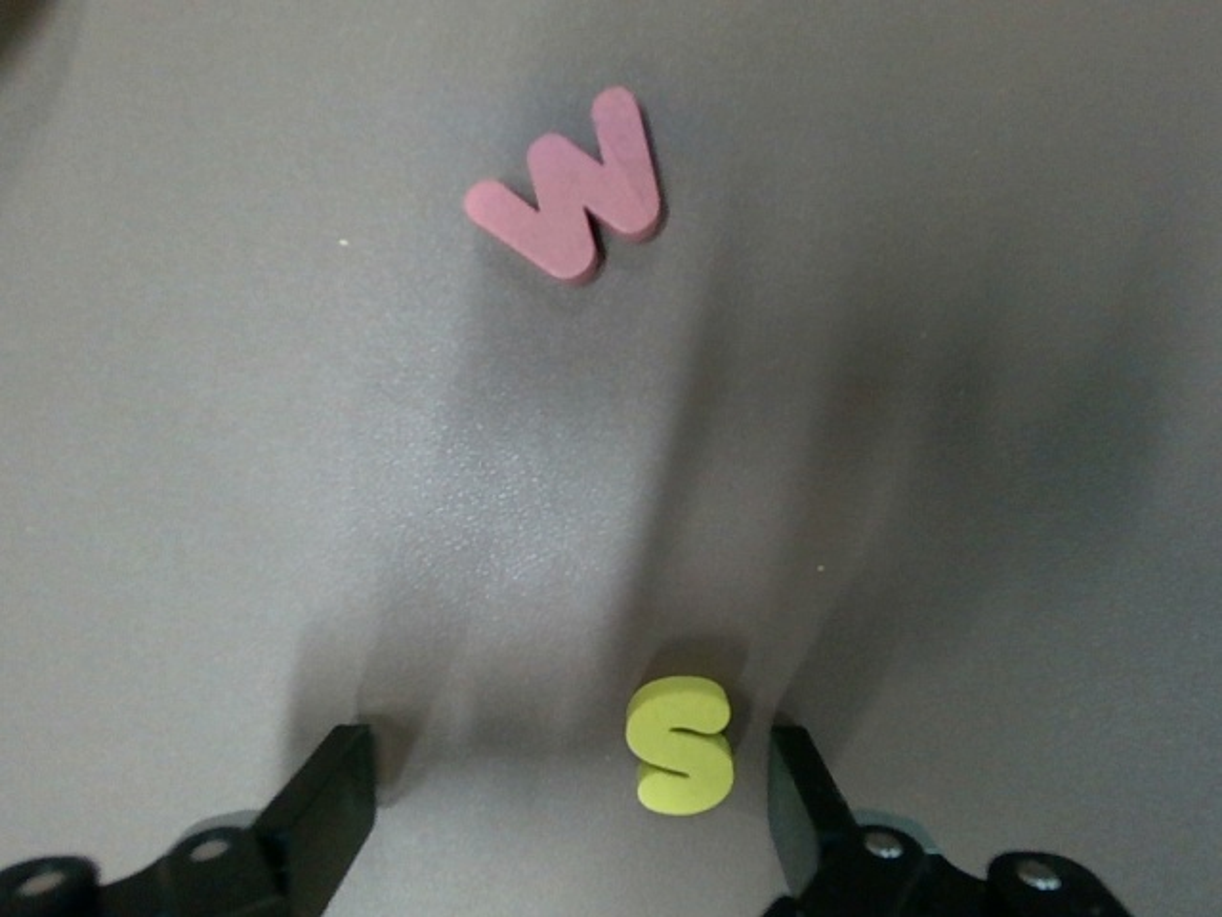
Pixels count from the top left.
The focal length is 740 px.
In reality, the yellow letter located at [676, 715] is 18 millimeters wide.
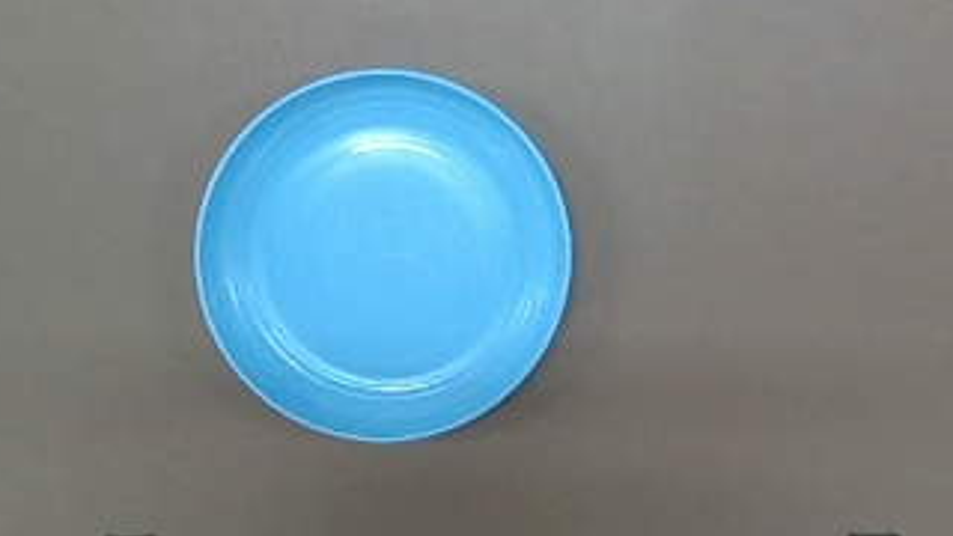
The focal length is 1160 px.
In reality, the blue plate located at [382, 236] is 198 millimeters wide.
